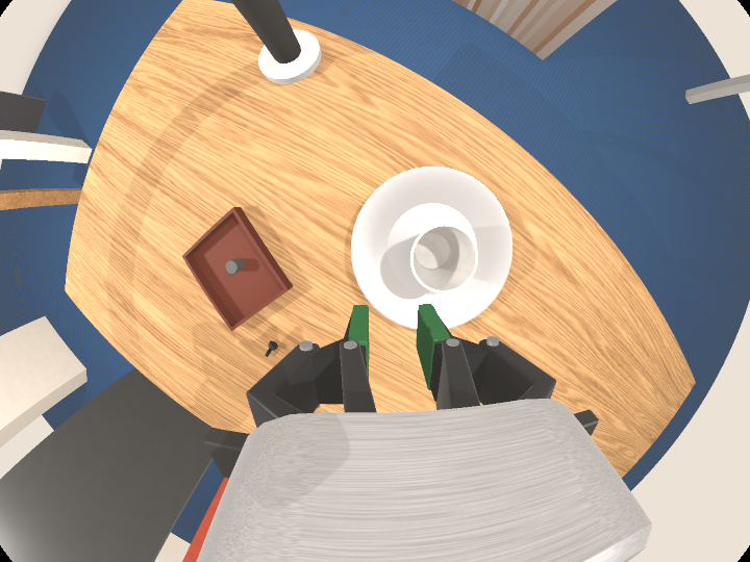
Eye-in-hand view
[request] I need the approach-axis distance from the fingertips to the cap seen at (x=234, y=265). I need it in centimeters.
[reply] 22.6
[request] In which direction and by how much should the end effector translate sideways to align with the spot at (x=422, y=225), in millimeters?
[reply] right by 56
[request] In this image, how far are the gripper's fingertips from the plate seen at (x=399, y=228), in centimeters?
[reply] 24.8
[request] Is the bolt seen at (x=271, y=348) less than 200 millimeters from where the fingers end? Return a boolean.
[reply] False
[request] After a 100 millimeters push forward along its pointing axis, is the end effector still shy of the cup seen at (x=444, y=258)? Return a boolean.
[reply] True
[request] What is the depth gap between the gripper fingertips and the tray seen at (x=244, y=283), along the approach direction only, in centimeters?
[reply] 24.6
